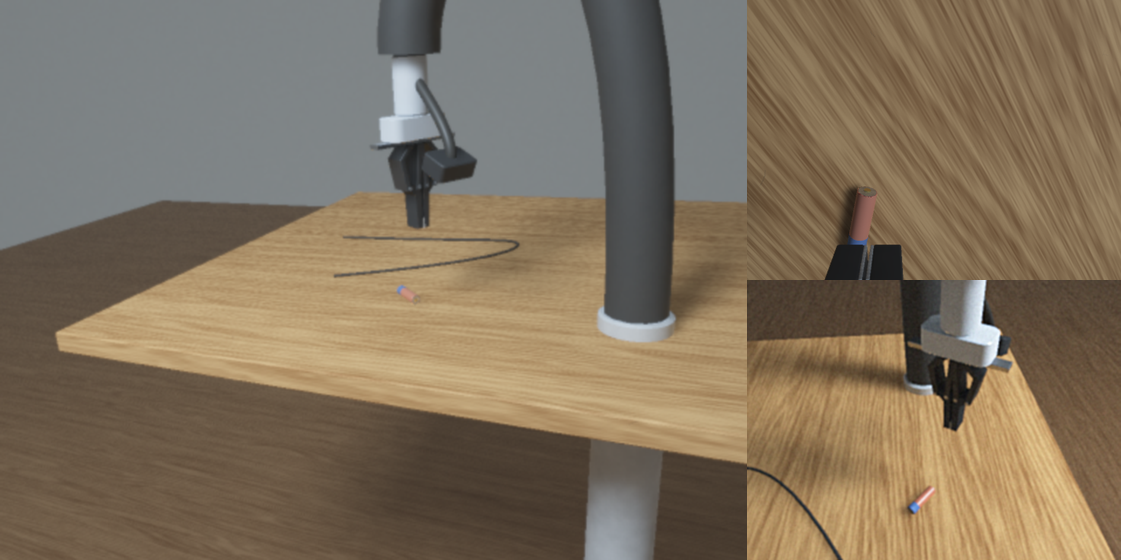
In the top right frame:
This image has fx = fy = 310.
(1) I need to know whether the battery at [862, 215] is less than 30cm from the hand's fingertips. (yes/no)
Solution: Yes
